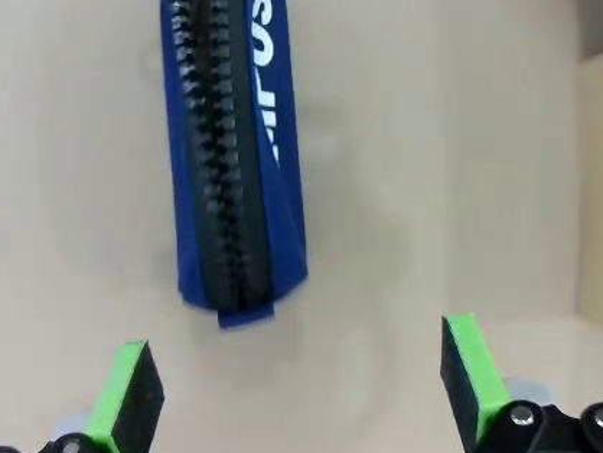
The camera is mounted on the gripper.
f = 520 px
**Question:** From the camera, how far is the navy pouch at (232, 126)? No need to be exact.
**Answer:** About 23 cm.

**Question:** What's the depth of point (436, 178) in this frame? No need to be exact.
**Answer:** Maybe 34 cm.

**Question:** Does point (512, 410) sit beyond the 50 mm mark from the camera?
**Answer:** Yes

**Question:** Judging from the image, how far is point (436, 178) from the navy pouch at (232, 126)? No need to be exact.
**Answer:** About 17 cm, straight-line.

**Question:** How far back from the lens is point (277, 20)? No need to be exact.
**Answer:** Depth: 30 cm.

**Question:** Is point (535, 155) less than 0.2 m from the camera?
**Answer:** No

